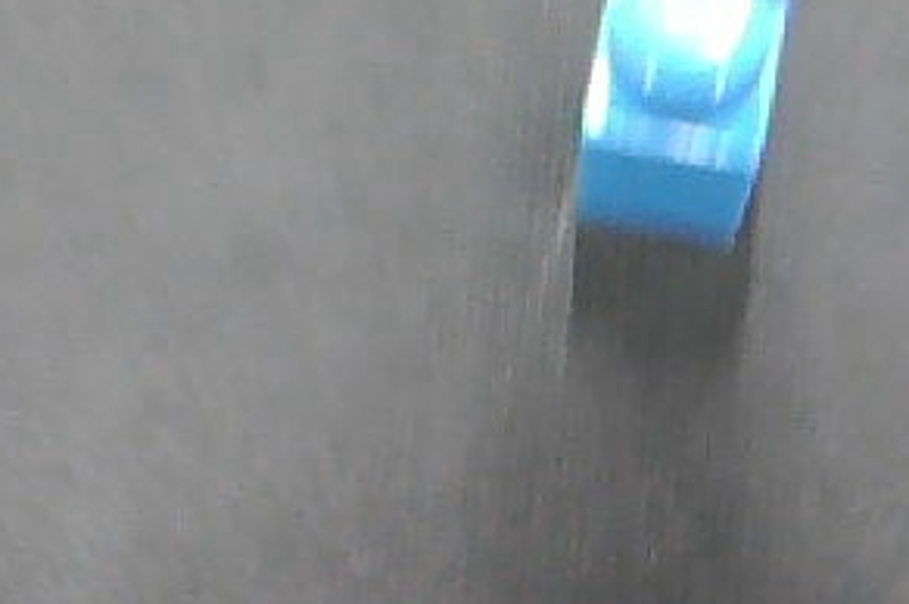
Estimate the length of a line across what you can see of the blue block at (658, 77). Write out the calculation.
Physical size ≈ 3.1 cm
Edges: (592, 65), (772, 100)
Size in the image = √((772 - 592)² + (100 - 65)²) = 183 px
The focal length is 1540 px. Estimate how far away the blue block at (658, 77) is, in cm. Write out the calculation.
Distance = focal length × physical size / size in the image = 1540 × 3.1 / 183 = 26.1 cm
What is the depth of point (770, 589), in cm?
28.2
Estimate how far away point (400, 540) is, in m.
0.284
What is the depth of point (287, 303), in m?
0.301
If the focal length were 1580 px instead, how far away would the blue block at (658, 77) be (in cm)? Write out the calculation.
Distance = focal length × physical size / size in the image = 1580 × 3.1 / 183 = 26.8 cm
